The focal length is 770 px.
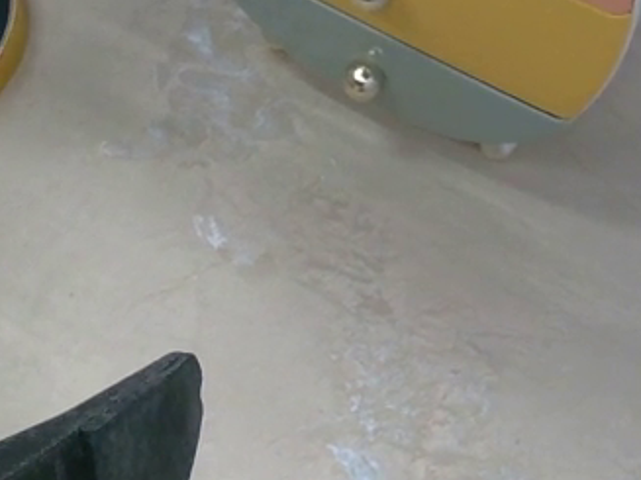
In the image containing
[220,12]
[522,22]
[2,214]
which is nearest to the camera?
[522,22]

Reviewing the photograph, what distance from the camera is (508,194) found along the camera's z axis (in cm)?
46.5

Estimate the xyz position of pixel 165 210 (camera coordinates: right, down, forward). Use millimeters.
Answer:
(-89, -17, 470)

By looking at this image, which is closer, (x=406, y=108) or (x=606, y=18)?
(x=606, y=18)

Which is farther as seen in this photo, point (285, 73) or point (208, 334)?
point (285, 73)

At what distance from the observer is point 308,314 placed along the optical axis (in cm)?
44.4

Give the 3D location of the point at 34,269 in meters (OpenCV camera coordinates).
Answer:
(-0.160, 0.017, 0.460)

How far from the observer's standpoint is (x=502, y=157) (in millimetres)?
469

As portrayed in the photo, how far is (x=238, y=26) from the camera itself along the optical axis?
0.51m

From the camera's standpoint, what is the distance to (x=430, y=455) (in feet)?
1.35

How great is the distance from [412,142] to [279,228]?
9.9cm

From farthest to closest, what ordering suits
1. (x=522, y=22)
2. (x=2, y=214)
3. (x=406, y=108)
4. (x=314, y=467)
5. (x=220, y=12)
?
1. (x=220, y=12)
2. (x=2, y=214)
3. (x=406, y=108)
4. (x=314, y=467)
5. (x=522, y=22)

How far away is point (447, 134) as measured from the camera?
44.3cm

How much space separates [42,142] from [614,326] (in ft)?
1.18

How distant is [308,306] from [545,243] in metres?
0.15

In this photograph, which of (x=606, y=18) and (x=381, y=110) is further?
(x=381, y=110)

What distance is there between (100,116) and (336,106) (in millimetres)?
143

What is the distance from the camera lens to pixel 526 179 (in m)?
0.47

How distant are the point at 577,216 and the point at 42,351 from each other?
31.9 cm

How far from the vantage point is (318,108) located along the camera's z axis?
49.0 cm

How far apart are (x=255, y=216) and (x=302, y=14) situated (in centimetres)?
11.9

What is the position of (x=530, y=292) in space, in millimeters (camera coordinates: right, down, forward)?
(124, 31, 443)

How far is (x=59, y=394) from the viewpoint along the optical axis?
43.4cm
